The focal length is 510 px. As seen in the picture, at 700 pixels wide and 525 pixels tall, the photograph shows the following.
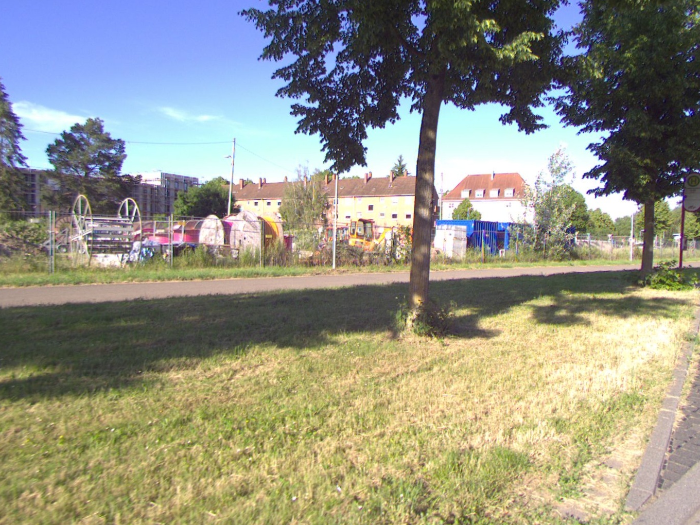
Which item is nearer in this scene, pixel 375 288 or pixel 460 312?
pixel 460 312

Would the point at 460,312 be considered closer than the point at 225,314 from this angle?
No

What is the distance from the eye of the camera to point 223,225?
76.0 ft

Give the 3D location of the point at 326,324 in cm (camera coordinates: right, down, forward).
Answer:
(-40, 100, 854)

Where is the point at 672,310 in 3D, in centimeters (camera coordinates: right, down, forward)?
(622, 88, 1005)

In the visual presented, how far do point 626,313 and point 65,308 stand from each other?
33.3 ft

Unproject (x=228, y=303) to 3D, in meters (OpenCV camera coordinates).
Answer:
(-2.40, 0.77, 10.03)

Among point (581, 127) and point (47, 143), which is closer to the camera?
point (581, 127)

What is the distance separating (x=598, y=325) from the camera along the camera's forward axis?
27.4 ft

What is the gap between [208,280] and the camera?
47.9ft

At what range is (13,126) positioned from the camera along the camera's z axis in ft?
198

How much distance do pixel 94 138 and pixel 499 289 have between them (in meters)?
69.1

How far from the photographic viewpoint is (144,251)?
60.6 ft

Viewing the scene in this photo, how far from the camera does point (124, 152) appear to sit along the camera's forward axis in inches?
2741

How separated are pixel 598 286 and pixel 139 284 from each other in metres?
12.2

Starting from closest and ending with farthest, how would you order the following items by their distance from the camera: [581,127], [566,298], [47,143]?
[566,298] → [581,127] → [47,143]

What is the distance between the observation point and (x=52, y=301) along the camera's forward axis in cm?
1008

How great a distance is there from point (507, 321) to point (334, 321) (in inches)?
118

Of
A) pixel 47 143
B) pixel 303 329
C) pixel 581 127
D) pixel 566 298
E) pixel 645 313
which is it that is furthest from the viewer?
pixel 47 143

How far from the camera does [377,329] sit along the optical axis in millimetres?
8305

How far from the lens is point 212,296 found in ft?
34.8

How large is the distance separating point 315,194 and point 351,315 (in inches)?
2778

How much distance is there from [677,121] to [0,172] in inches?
2673
